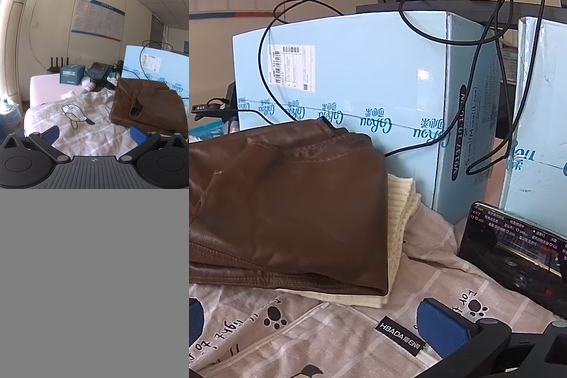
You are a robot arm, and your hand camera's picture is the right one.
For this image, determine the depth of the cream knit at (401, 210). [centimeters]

33.9 centimeters

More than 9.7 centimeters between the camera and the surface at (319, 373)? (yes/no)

Yes

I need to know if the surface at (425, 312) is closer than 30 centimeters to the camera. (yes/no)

Yes

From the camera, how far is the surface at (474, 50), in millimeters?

355 millimeters

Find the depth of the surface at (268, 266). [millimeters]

251 millimeters

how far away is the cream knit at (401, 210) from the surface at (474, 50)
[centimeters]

20.6 centimeters

